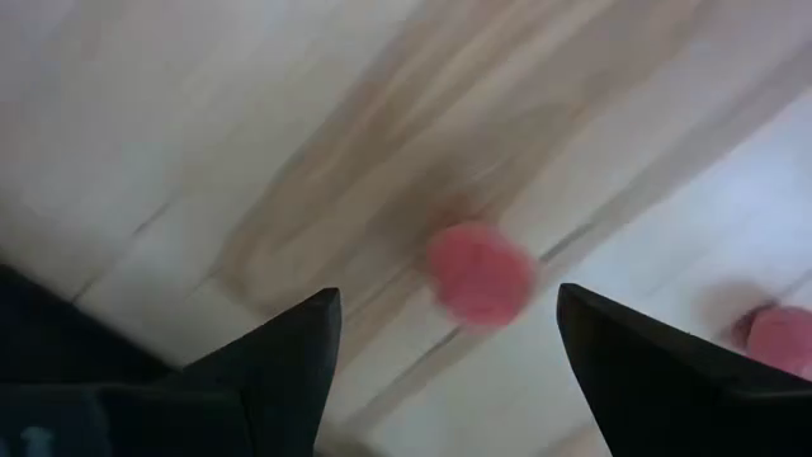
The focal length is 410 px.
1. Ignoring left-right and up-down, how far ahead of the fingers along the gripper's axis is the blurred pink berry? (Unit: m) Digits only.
0.009
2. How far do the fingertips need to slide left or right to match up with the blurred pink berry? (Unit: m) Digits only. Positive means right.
0.010
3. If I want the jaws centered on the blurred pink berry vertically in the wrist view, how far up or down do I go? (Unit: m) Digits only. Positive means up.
0.005
